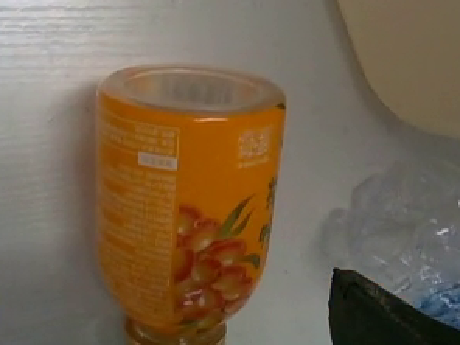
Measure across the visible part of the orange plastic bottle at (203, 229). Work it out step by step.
Actual span ≈ 5.8 cm
Endpoints: (97, 223), (269, 233)
Apparent span = √((269 - 97)² + (233 - 223)²) = 172 px
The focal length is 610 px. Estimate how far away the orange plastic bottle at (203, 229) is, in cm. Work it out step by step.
Distance = focal length × actual span / apparent span = 610 × 5.8 / 172 = 20.6 cm
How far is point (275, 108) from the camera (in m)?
0.190
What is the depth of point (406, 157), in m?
0.294
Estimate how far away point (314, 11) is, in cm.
26.2
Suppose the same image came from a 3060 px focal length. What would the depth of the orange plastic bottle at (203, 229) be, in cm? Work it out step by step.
Distance = focal length × actual span / apparent span = 3060 × 5.8 / 172 = 103.2 cm
